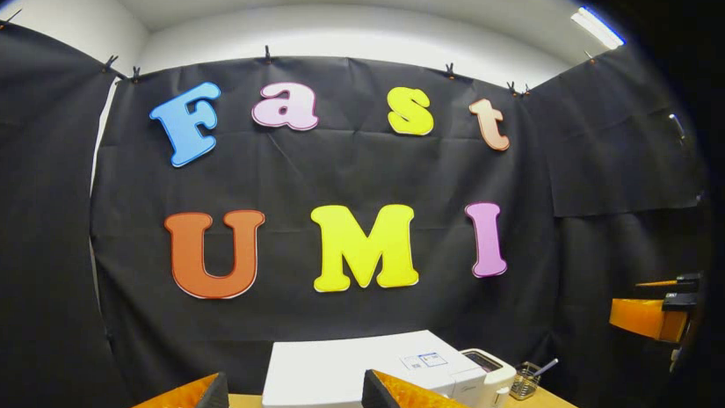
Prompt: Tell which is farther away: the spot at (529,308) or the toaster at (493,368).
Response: spot at (529,308)

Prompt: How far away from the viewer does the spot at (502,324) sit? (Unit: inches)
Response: 35.5

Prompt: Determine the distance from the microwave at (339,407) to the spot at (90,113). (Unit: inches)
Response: 44.6

